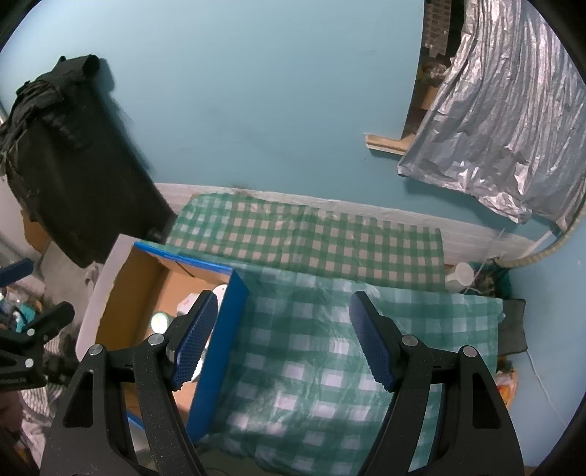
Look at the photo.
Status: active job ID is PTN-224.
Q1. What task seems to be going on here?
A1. Possibly sorting items into a box

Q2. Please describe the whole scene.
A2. A green checked cloth is spread out below a pale blue wall, with an open box with blue edges holding a few pale items on its left. Dark gripper fingers reach in from the bottom edge, and another dark mechanical part shows at the left. Black fabric hangs at the upper left, and crinkled silver sheeting hangs at the upper right.

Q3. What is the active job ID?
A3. PTN-224

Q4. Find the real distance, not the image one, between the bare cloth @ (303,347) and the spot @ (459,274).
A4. Between the bare cloth @ (303,347) and the spot @ (459,274), the distance is 0.902 m.

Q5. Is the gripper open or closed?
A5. Open

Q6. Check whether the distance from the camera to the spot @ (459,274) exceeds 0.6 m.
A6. yes

